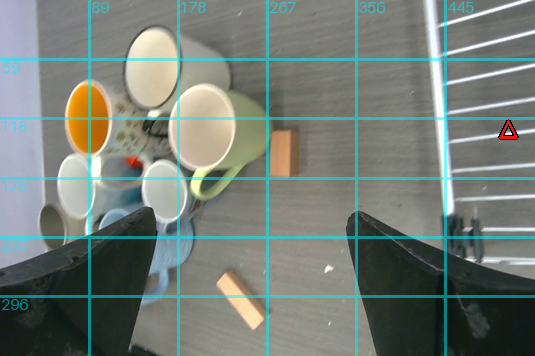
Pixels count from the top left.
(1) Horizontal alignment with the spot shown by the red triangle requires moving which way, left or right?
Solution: right
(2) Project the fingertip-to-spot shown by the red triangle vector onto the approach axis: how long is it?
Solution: 0.126 m
